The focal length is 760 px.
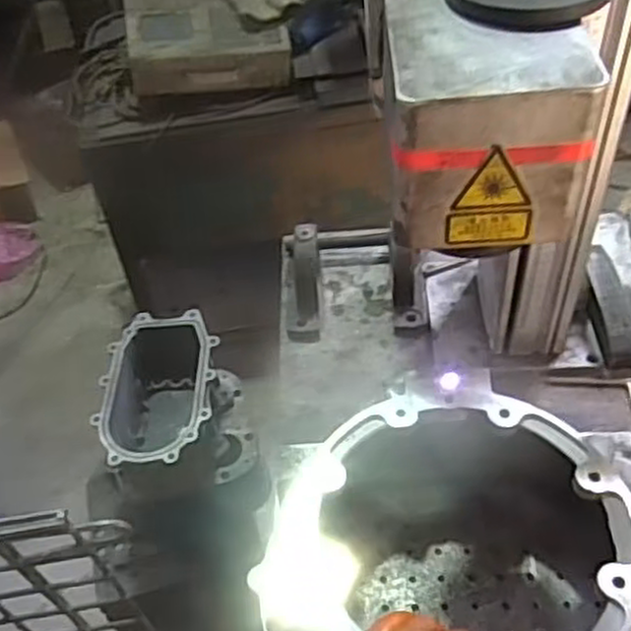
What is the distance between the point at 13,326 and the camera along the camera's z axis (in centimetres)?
202.4

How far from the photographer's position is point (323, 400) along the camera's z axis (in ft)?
2.65

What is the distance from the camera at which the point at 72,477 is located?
169.9 cm

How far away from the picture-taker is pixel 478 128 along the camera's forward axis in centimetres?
37.8

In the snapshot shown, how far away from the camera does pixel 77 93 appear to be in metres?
1.61

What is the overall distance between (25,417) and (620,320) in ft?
4.78

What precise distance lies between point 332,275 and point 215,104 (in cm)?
72.6

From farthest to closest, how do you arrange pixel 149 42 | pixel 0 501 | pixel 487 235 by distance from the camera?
pixel 0 501 → pixel 149 42 → pixel 487 235

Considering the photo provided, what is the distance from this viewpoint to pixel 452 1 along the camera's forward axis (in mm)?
427

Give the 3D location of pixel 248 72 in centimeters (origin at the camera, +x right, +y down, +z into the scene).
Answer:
(-13.2, -46.9, 148.6)

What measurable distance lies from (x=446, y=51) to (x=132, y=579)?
1.05m

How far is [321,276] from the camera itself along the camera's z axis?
0.93 meters

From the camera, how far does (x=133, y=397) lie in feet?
3.77

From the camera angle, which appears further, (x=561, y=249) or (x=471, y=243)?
(x=561, y=249)

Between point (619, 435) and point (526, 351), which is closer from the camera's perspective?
point (619, 435)

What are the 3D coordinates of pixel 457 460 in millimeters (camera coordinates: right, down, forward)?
(136, 141, 735)

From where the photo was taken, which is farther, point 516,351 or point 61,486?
point 61,486

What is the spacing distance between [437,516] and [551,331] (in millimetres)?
232

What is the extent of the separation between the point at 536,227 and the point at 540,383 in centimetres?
41.1

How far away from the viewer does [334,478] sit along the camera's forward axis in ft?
1.92

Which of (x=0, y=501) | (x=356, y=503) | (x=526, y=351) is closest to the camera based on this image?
(x=356, y=503)

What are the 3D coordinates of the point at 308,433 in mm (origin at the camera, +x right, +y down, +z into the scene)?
(-8, 124, 783)

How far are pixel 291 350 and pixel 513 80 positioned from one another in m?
0.52
